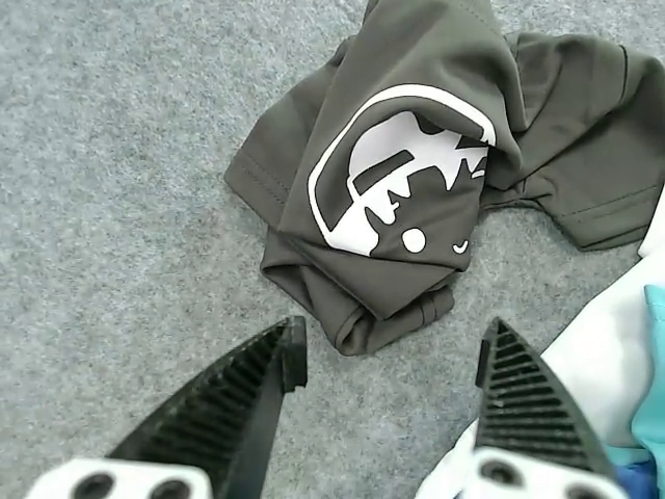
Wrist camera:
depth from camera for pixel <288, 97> around 9.0 inches
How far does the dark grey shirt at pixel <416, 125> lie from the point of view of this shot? around 7.7 inches
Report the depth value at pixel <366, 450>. around 8.9 inches
